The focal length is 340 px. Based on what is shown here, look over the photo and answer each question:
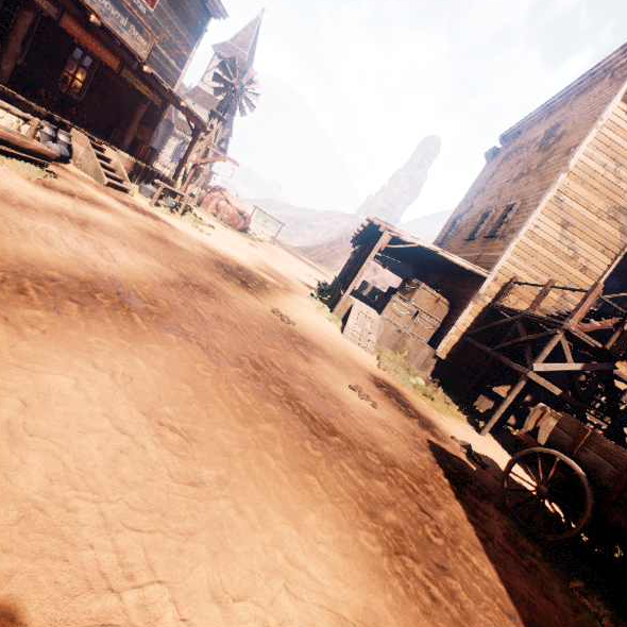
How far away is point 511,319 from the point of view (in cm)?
992

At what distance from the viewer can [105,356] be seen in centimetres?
286

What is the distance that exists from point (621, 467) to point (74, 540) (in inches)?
220

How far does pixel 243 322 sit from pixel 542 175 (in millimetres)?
12506

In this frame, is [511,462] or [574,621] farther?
[511,462]

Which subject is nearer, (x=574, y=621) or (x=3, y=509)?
(x=3, y=509)

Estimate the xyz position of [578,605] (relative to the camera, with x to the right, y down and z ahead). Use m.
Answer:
(2.83, 3.11, 3.58)

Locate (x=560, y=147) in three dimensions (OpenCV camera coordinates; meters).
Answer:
(8.92, -5.99, 12.26)

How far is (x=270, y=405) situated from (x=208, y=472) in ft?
4.54

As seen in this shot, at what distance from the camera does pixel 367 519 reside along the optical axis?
2887 mm

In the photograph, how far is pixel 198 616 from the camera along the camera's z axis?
1538 millimetres

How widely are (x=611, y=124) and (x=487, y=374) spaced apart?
29.1ft

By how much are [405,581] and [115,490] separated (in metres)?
2.12

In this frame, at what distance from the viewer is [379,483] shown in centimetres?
354

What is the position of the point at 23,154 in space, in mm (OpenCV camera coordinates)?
(-5684, -3115, 6740)

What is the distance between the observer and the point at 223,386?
3.54 m

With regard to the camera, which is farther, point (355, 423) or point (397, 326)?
point (397, 326)

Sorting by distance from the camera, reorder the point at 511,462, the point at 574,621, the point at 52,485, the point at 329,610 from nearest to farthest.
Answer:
the point at 52,485 → the point at 329,610 → the point at 574,621 → the point at 511,462

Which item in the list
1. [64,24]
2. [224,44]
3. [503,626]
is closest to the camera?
[503,626]

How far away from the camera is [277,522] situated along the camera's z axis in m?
2.29

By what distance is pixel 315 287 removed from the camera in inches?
737

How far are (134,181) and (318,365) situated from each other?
466 inches

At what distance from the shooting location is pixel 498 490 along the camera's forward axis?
18.1 feet
